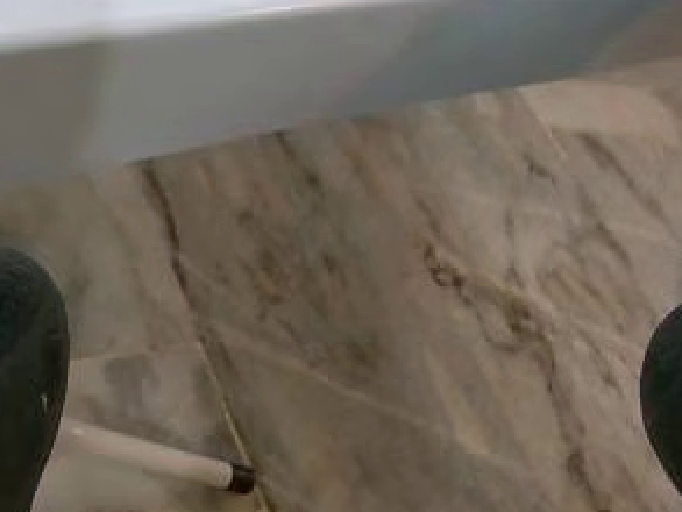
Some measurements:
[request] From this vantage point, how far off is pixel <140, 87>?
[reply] 17.9 cm.
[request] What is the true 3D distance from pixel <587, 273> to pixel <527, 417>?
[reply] 24.1 cm.
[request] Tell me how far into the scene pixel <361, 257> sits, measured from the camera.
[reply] 108.0 cm.
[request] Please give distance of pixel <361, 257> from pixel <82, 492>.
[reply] 40.9 cm.
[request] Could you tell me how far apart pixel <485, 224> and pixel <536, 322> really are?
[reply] 14.1 cm.
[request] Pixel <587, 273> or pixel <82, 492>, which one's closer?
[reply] Pixel <82, 492>.
